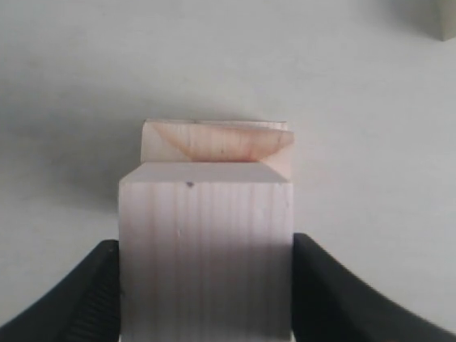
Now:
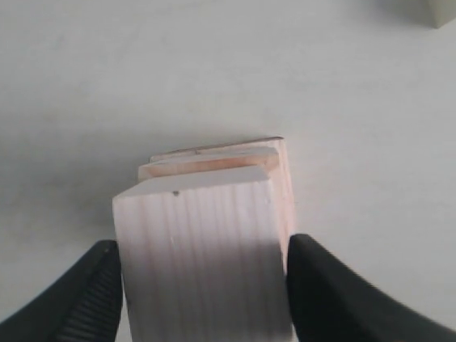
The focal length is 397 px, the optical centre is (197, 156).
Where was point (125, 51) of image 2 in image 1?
[129, 7]
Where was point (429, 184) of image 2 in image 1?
[407, 190]
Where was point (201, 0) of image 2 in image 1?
out of view
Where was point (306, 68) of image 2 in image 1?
[311, 57]
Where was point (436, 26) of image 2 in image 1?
[442, 38]
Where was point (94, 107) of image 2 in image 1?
[86, 60]
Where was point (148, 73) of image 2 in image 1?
[149, 34]
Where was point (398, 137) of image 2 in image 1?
[386, 140]
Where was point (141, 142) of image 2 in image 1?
[130, 105]
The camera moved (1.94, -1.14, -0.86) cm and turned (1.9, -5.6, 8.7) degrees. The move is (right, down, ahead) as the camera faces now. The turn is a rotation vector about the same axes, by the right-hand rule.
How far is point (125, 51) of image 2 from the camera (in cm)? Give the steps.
Match in image 1: (129, 7)
Lens distortion: small
With the camera's turn undone = (129, 7) rotated by (-1.9, 5.6, -8.7) degrees = (149, 33)
Shift in x = 149 − 125 = 24 px
Pixels from centre = 149 − 197 = -48 px
Depth = (focal length × move right − pixels from centre × move ahead) / shift = (397 × 1.94 − (-48) × (-0.86)) / 24 = (770.18 − 41.28) / 24 = 728.9 / 24 = 30.4 cm
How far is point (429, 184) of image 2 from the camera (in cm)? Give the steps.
Match in image 1: (407, 190)
Lens distortion: small
With the camera's turn undone = (407, 190) rotated by (-1.9, 5.6, -8.7) degrees = (464, 168)
Shift in x = 464 − 429 = 35 px
Pixels from centre = 464 − 197 = 267 px
Depth = (focal length × move right − pixels from centre × move ahead) / shift = (397 × 1.94 − 267 × (-0.86)) / 35 = (770.18 − (-229.62)) / 35 = 999.8 / 35 = 28.6 cm
